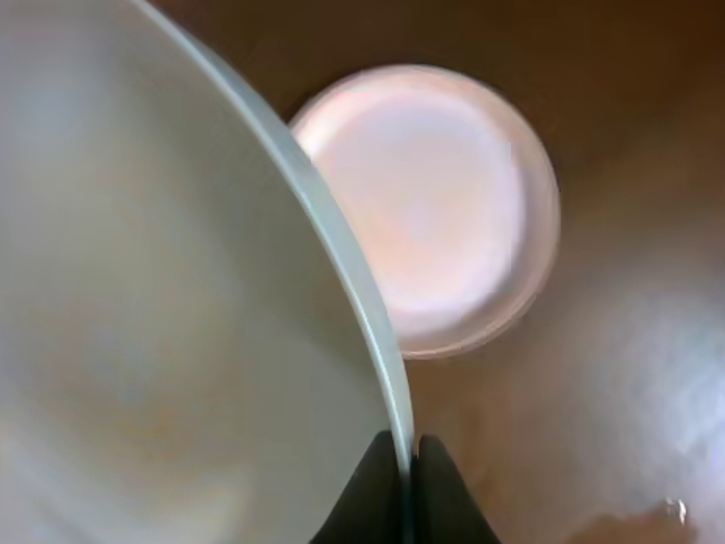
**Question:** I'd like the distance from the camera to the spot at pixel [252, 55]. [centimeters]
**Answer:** Around 35.6 centimeters.

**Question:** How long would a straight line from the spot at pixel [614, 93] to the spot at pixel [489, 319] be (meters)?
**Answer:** roughly 0.182 meters

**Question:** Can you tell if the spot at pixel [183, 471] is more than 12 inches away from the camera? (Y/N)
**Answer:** N

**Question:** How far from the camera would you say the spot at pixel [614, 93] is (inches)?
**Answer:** Approximately 13.4 inches.

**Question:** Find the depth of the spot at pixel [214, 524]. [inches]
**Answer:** The depth is 5.6 inches.

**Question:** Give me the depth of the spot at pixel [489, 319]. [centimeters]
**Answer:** I'd estimate 34.1 centimeters.

